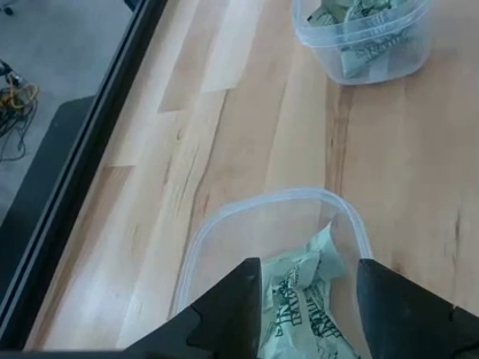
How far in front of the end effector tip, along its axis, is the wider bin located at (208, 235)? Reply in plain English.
5.4 in.
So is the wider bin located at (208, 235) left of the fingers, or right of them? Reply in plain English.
I'm going with left.
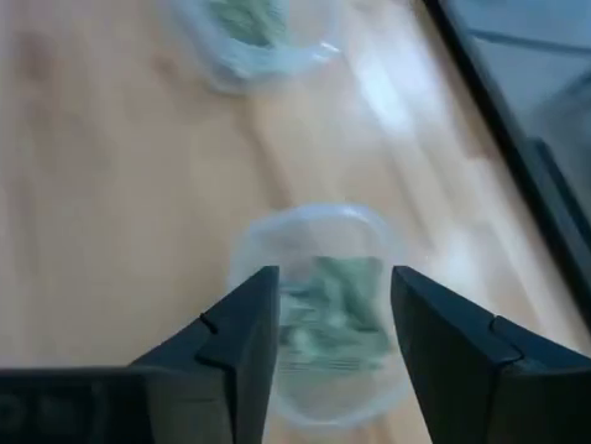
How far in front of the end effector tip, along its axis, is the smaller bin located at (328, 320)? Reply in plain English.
2.2 in.
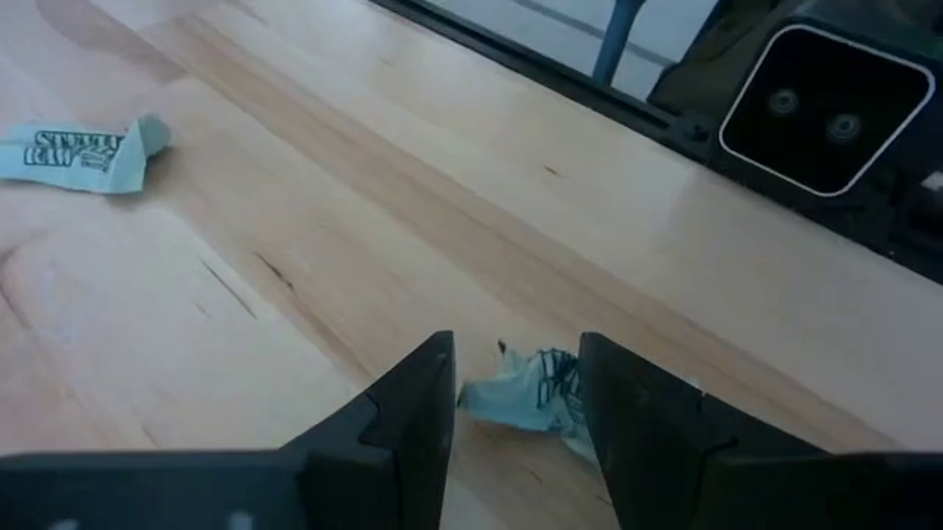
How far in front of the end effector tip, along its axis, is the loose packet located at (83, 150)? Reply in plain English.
2.3 in.
